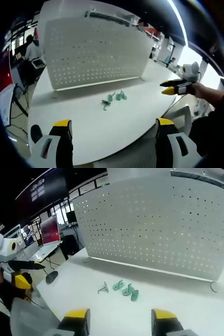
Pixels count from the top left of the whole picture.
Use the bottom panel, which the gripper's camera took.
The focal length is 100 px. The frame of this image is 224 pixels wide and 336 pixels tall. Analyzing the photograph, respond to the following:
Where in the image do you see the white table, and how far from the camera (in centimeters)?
(195, 303), 19.4 centimeters

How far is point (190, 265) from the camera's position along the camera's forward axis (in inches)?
10.80

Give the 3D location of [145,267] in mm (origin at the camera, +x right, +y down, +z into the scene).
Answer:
(152, 68, 414)

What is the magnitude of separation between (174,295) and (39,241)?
16.613ft

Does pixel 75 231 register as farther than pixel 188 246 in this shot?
Yes

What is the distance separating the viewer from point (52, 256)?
314.0 centimetres

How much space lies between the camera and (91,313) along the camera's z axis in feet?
0.879

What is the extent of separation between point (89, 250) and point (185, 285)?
52.9 centimetres

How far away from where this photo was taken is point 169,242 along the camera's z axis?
0.294 m

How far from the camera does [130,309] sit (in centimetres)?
25.7

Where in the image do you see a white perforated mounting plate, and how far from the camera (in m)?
(159,220), 0.281 m

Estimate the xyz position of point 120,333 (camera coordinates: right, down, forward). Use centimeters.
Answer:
(2.0, 21.7, 19.3)

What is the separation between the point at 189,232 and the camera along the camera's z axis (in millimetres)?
236

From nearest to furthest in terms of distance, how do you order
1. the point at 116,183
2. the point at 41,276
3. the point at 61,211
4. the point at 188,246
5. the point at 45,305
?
the point at 188,246, the point at 116,183, the point at 45,305, the point at 41,276, the point at 61,211

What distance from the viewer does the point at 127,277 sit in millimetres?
389

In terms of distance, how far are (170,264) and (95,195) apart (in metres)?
0.417

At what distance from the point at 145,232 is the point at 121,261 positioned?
20.1cm

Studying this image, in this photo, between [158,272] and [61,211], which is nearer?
[158,272]

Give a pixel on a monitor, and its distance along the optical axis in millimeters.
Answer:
(50, 229), 726 millimeters

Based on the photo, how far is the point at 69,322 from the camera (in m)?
0.067
